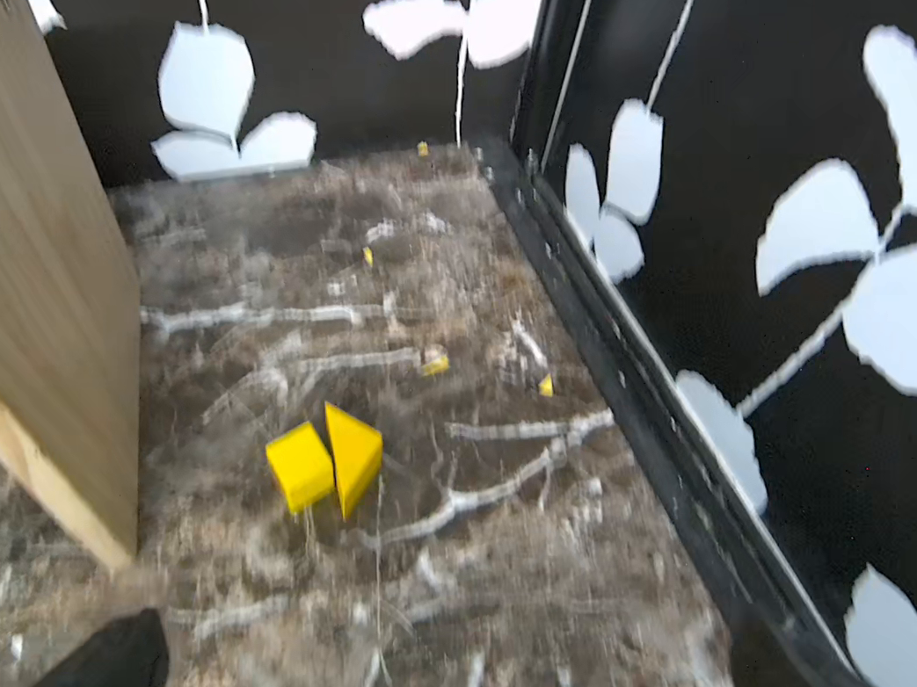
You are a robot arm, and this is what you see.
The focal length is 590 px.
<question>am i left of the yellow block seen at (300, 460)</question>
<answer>no</answer>
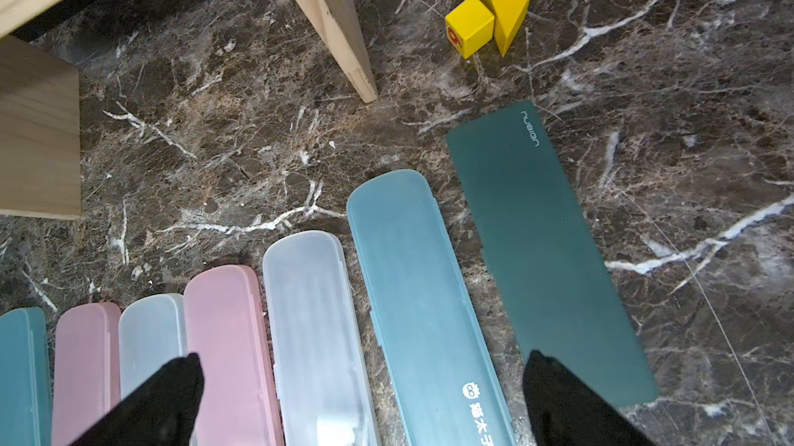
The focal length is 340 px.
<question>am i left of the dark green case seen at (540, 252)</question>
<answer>yes</answer>
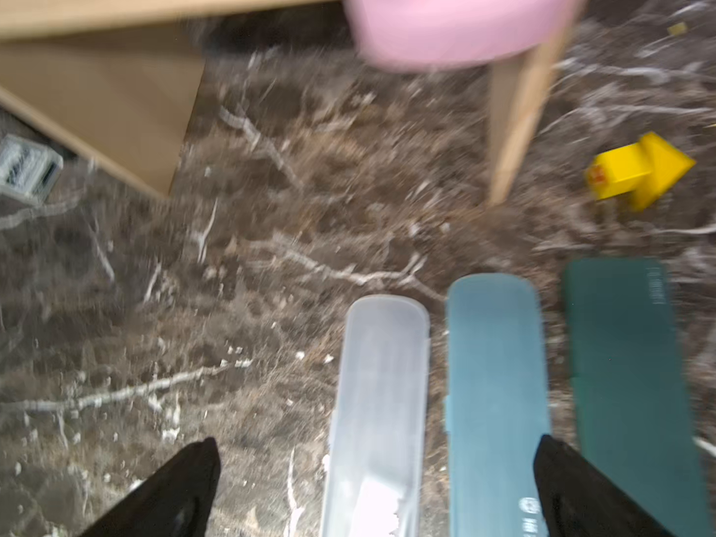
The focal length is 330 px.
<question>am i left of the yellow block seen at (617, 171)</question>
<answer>yes</answer>
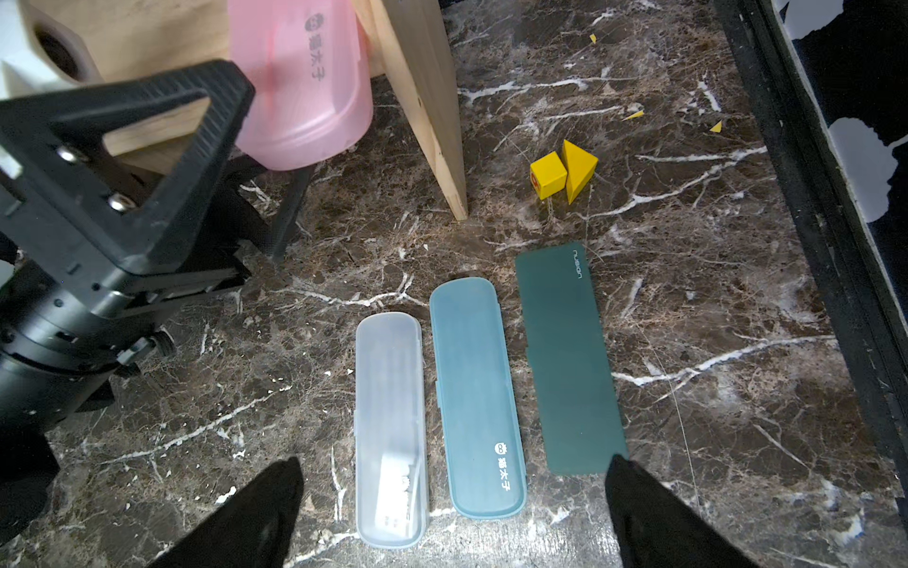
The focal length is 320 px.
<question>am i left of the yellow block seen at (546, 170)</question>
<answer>yes</answer>
